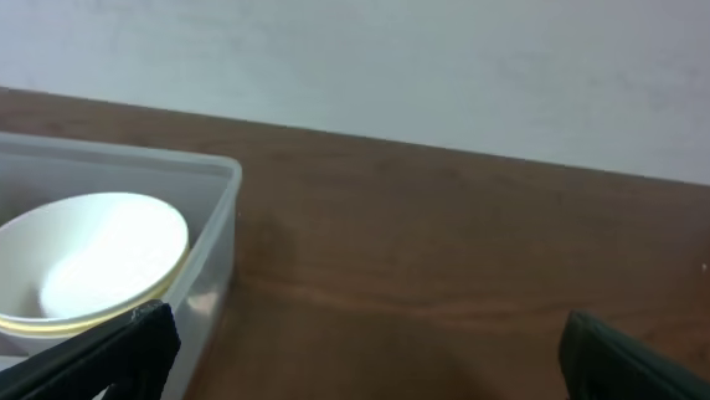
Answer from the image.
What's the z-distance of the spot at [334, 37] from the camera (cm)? 53.7 centimetres.
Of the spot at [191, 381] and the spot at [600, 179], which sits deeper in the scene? The spot at [600, 179].
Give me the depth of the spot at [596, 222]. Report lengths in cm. 48.0 centimetres.
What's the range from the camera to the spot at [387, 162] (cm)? 55.2 centimetres.
